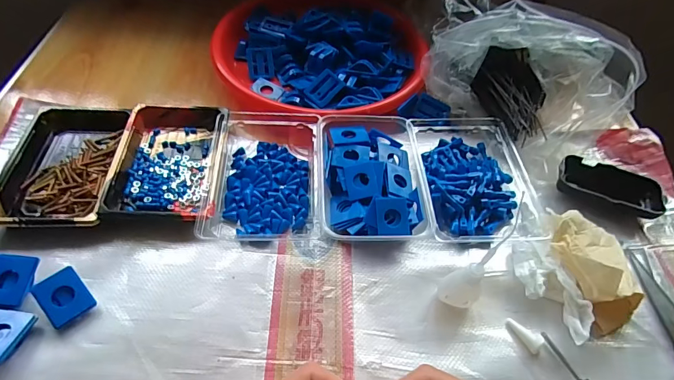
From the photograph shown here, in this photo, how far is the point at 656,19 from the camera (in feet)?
3.732

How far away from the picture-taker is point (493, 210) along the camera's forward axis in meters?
0.435

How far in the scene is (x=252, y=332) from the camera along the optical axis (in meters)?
0.351

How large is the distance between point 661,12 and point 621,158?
92.7 cm

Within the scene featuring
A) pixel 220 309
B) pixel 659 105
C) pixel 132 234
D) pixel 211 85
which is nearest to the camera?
pixel 220 309

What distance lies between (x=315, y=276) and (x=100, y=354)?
0.190 metres

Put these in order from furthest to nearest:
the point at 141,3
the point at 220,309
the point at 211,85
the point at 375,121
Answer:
the point at 141,3 → the point at 211,85 → the point at 375,121 → the point at 220,309

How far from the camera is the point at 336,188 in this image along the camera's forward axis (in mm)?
439

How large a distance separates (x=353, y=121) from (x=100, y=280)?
0.310 meters

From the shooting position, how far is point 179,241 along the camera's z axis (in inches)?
15.85

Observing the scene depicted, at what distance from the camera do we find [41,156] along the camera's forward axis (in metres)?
0.453

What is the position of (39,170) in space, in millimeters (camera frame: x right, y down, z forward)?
(-329, -21, 443)

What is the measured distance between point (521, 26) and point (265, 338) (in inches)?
17.93

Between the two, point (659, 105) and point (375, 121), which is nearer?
point (375, 121)

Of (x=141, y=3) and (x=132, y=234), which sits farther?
(x=141, y=3)

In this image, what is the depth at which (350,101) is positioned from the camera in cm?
49.8

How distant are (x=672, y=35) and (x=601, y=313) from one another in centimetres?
115.2

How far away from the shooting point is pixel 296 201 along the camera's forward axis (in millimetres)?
434

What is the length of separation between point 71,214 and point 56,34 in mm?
350

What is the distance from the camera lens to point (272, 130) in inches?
19.94

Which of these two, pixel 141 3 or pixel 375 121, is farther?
pixel 141 3

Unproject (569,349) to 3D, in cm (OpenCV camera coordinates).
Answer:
(20.8, 14.2, 35.9)

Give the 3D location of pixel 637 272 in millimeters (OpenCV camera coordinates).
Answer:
(307, 84, 410)
